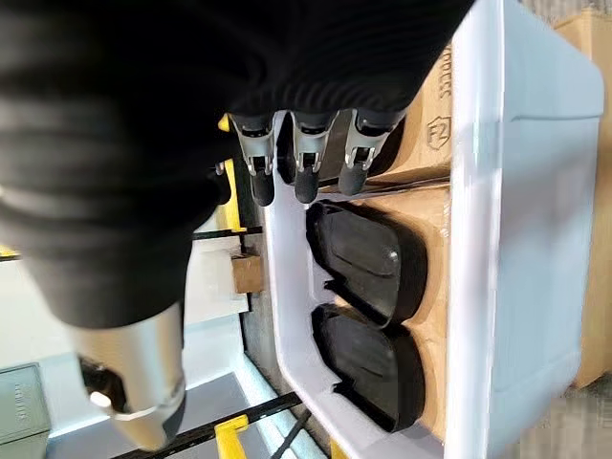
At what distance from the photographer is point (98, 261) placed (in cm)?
5.4

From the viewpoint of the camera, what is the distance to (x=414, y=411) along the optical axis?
38.1 cm

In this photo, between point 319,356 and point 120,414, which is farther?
point 319,356

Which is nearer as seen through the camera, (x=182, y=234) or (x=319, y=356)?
(x=182, y=234)

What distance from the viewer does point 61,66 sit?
0.041 metres

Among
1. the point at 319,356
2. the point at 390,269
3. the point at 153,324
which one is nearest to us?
the point at 153,324

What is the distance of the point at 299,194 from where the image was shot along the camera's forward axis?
193 mm

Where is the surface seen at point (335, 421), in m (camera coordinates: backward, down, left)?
(-0.438, 0.256, -0.063)

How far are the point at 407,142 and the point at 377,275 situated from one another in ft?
0.526

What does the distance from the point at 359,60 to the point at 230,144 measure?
0.034 metres

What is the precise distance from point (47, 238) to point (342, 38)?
6.6 centimetres

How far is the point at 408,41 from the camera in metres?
0.065

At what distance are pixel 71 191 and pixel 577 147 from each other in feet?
1.423

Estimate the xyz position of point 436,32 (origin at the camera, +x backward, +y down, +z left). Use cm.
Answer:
(-6.4, -4.4, -3.0)

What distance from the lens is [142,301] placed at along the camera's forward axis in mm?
61

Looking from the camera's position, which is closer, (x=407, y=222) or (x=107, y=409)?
(x=107, y=409)

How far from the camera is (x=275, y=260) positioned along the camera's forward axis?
1.769ft

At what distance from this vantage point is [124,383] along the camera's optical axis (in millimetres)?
67

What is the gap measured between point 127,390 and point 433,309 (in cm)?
35.0

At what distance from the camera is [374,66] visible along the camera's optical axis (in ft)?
0.229

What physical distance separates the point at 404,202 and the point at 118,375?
0.357m

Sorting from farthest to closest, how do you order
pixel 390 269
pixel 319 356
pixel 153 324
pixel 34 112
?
pixel 319 356 → pixel 390 269 → pixel 153 324 → pixel 34 112

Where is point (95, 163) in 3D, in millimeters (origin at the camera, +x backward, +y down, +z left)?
(-47, -13, 31)
